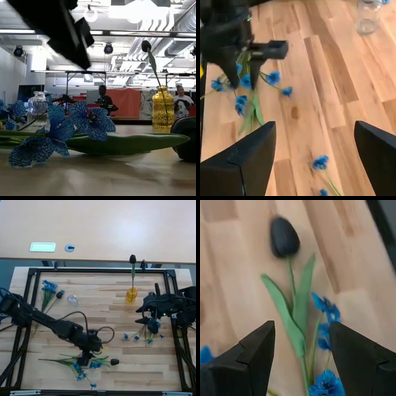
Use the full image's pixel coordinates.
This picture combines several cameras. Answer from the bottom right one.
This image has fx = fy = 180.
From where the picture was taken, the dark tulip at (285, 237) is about 196 millimetres away.
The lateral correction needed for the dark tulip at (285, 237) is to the left.
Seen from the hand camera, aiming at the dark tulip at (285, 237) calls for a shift up.
